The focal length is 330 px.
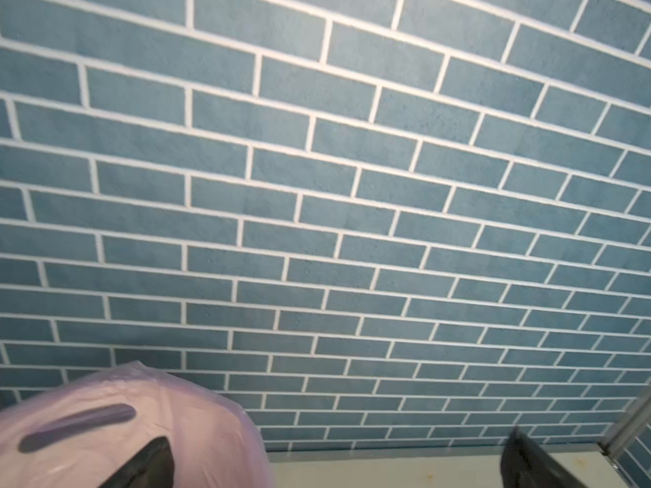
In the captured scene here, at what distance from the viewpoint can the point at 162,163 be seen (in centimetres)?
36.5

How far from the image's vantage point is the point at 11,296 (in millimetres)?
409

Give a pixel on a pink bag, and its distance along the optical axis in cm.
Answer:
(87, 445), 33.1 cm

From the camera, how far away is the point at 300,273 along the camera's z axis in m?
0.449

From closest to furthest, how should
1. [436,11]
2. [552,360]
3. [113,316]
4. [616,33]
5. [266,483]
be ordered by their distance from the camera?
[266,483], [436,11], [616,33], [113,316], [552,360]

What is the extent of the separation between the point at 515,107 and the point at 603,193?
200mm

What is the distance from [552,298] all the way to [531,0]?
40.6 cm

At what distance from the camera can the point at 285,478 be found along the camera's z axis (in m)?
0.566

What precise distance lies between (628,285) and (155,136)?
736 millimetres

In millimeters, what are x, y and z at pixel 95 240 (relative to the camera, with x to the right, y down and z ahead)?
(-263, -3, 393)

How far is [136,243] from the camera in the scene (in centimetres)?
40.0

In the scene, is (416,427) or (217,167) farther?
(416,427)

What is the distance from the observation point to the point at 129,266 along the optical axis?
1.354 ft

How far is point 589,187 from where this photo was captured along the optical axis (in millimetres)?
447

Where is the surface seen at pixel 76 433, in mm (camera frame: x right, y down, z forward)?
(-238, 169, 321)

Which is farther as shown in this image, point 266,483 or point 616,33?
point 616,33

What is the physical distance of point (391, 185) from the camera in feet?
1.339

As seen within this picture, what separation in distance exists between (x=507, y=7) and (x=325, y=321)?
0.406 m
